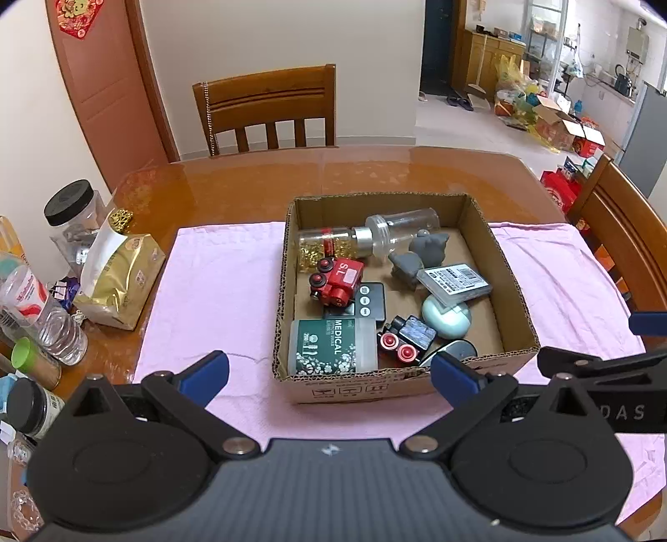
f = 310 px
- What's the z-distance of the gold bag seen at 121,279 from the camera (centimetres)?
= 34.2
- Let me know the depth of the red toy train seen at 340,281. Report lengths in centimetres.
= 32.6
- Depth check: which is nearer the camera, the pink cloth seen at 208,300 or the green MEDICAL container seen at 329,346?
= green MEDICAL container
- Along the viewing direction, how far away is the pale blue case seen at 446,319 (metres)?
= 0.314
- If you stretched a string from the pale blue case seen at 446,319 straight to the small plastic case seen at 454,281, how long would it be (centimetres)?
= 4.7
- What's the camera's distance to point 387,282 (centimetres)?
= 37.9
